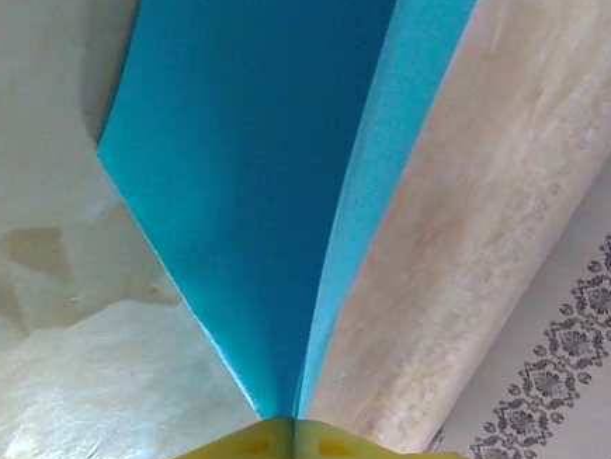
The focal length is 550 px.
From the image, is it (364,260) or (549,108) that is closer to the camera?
(364,260)

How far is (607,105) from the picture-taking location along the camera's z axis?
418 mm

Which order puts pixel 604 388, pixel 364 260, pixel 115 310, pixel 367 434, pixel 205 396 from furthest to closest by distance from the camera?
pixel 604 388 → pixel 367 434 → pixel 364 260 → pixel 205 396 → pixel 115 310

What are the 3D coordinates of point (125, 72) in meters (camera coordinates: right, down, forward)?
(-0.026, -0.022, 0.079)

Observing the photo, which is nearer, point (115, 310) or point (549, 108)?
point (115, 310)

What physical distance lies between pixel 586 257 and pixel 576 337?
9.4 cm

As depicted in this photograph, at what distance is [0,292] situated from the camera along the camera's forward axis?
8.2 cm

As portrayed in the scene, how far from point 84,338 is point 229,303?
34 millimetres

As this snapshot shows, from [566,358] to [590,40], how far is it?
0.47 meters

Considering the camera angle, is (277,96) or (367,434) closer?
(277,96)

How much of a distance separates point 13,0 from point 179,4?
0.067ft

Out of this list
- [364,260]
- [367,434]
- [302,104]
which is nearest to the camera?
[302,104]

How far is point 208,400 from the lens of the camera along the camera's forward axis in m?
0.15

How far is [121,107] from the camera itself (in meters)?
0.08

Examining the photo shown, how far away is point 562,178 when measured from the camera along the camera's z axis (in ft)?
1.40

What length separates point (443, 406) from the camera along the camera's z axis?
1.889 ft

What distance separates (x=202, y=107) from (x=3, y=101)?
25 mm

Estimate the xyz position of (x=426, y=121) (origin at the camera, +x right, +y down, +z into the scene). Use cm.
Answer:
(3.7, -3.3, 17.3)

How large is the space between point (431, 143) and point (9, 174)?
141mm

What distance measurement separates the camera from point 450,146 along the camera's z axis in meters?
0.20

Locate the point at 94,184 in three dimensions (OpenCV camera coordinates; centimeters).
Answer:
(-3.3, -0.7, 8.6)

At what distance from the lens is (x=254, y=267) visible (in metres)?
0.08

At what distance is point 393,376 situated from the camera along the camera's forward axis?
1.049ft
